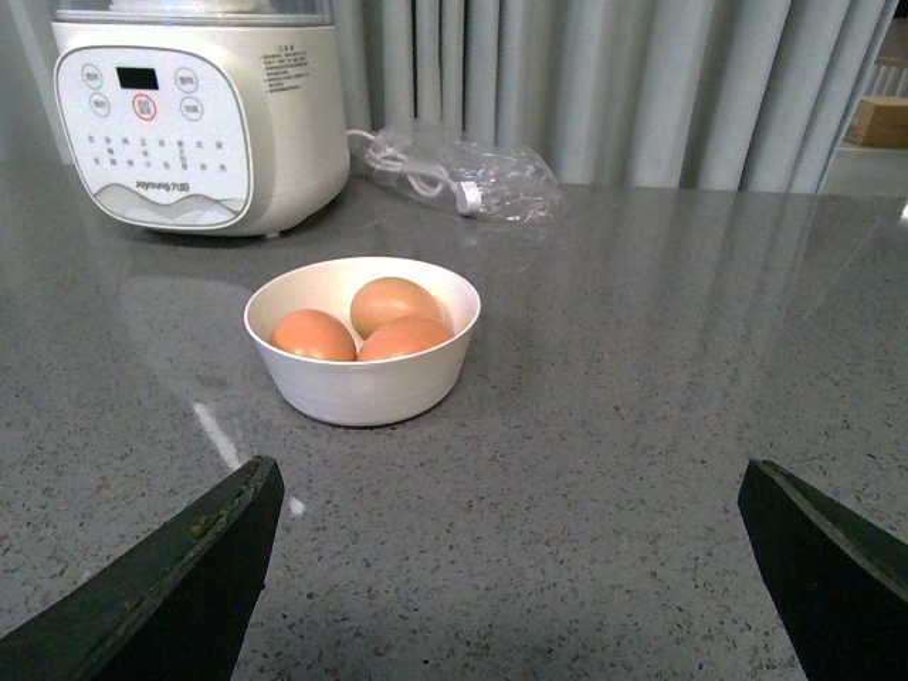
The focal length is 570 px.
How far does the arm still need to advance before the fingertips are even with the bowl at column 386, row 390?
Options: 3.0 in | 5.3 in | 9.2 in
5.3 in
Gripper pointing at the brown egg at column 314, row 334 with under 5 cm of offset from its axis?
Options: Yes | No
No
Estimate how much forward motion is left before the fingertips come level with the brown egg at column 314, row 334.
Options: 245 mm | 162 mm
162 mm
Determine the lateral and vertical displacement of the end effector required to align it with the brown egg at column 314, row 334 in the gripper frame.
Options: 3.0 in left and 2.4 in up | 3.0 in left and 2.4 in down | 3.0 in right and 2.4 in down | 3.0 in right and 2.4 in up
3.0 in left and 2.4 in down
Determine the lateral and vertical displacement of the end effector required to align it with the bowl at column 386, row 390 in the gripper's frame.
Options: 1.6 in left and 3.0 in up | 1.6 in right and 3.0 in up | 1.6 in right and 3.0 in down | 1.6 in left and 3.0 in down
1.6 in left and 3.0 in down
